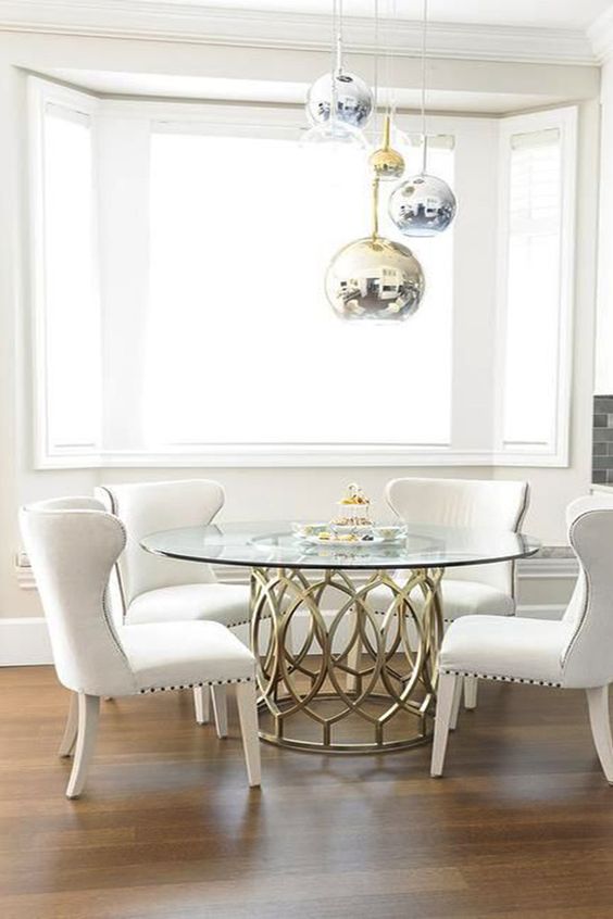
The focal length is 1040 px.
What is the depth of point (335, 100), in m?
3.19
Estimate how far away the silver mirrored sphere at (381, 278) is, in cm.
313.1
